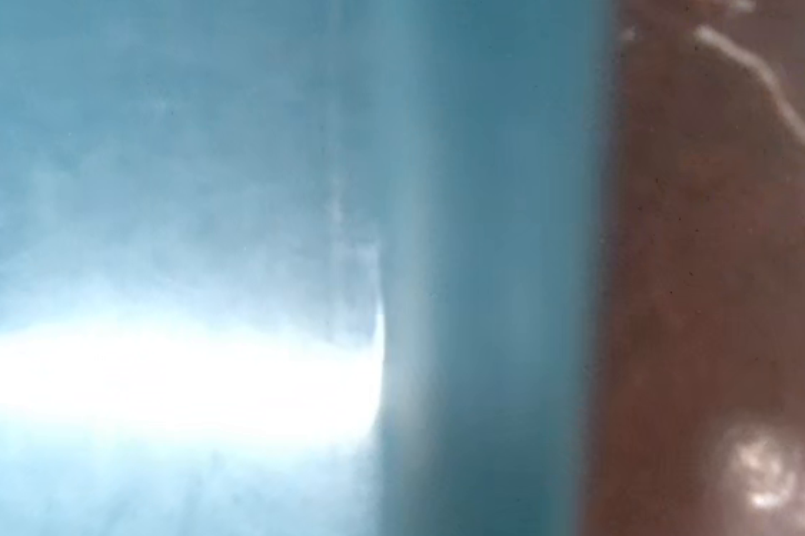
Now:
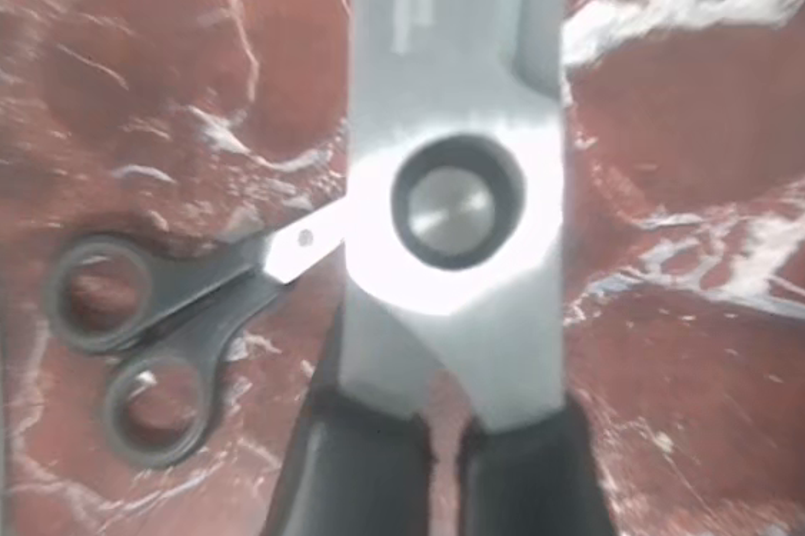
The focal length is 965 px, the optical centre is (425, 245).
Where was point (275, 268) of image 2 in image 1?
out of view
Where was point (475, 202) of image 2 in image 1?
moved
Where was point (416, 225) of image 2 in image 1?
moved
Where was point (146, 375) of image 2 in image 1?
out of view
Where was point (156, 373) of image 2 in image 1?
out of view
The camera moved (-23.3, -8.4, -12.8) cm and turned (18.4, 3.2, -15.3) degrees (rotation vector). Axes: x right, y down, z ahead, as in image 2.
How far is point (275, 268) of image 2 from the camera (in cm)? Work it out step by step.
Same point in image 1: out of view, so can't triangulate
Depth ≈ 26.1 cm
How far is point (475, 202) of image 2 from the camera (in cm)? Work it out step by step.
Same point in image 1: it moved, so can't triangulate
Depth ≈ 7.5 cm
